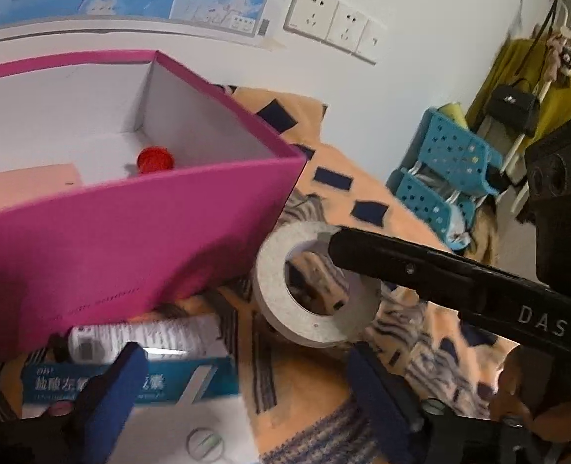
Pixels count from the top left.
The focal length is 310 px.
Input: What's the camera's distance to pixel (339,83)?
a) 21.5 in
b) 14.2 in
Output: a
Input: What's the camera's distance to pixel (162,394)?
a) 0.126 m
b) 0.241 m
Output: a
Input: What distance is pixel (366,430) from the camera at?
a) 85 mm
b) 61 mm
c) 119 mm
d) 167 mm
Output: d
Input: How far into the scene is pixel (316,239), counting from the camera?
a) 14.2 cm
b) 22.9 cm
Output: a
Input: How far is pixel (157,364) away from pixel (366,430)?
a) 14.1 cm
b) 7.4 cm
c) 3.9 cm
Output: a
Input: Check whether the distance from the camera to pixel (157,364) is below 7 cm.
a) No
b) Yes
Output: a
